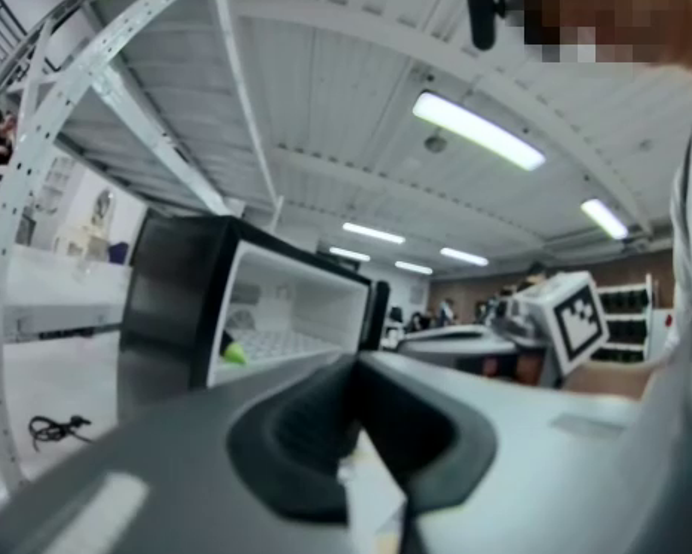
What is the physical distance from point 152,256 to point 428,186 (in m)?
3.20

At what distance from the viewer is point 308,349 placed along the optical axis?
449mm

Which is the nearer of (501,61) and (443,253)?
(501,61)

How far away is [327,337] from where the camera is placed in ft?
1.88

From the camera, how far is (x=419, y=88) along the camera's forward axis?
1.36 meters

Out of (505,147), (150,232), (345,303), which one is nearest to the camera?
(150,232)

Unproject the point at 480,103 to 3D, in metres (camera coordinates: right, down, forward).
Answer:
(1.111, -1.390, 1.320)

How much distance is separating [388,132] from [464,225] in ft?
7.98

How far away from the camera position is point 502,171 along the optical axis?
6.853 ft

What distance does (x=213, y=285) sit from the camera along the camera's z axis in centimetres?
20.9

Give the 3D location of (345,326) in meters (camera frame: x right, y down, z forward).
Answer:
(-0.002, 0.123, 0.559)

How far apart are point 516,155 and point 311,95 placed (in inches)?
74.26

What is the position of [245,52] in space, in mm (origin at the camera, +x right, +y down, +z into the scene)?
(-798, -1679, 1121)

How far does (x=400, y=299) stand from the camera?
5319 mm

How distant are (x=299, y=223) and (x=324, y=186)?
6.156 ft

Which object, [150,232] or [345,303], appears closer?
[150,232]

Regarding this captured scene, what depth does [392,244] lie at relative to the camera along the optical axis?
4949mm

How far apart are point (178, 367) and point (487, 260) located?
5.74 m

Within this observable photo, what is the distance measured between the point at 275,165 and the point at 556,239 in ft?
16.65

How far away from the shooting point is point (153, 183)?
0.71m

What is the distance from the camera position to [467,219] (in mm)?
3282

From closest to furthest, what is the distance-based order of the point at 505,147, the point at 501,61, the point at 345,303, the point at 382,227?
the point at 345,303 < the point at 501,61 < the point at 505,147 < the point at 382,227

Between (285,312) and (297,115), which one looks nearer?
(285,312)
